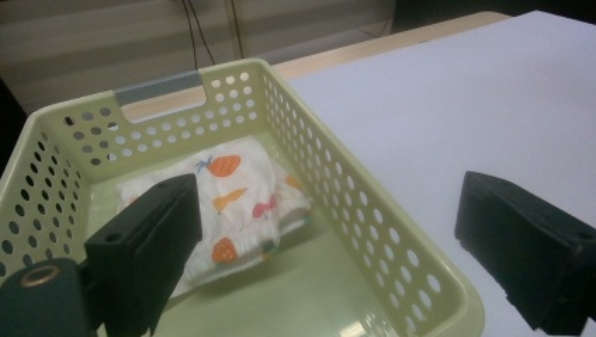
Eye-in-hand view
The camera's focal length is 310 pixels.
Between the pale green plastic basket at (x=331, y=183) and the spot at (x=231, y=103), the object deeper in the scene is the spot at (x=231, y=103).
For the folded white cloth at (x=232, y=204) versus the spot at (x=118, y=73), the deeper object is the spot at (x=118, y=73).
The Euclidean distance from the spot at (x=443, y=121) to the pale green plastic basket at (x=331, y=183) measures 20.6 centimetres.
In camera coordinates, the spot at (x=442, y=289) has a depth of 13.9 centimetres.
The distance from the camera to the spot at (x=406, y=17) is 151.6 centimetres.
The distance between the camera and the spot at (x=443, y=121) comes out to 35.4 centimetres.
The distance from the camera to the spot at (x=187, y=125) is 31.8 centimetres.
